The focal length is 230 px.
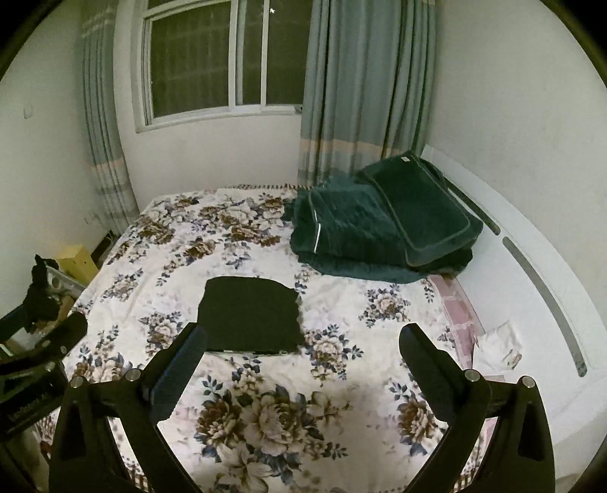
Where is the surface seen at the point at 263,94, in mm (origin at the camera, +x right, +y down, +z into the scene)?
(-322, -1152, 1352)

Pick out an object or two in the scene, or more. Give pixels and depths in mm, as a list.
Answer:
- white packet (501, 345): 632 mm

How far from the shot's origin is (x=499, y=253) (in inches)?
29.65

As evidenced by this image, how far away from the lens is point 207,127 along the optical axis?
1365 mm

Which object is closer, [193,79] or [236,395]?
[236,395]

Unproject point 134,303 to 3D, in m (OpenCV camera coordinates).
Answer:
(-0.696, 0.181, 0.744)

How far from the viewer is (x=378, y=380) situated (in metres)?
0.633

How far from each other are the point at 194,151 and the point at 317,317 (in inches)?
57.88

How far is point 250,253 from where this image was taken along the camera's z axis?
1020mm

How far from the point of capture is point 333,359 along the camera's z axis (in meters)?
0.691

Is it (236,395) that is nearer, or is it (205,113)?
(236,395)

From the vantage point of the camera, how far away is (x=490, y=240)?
2.672 feet

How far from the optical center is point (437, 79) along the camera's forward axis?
105.0 centimetres

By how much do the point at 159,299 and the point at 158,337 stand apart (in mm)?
177

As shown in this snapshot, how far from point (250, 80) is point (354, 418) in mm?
1937

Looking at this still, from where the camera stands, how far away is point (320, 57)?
3.395 feet

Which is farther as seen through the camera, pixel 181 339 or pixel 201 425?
pixel 201 425

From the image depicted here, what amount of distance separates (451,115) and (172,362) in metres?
1.599
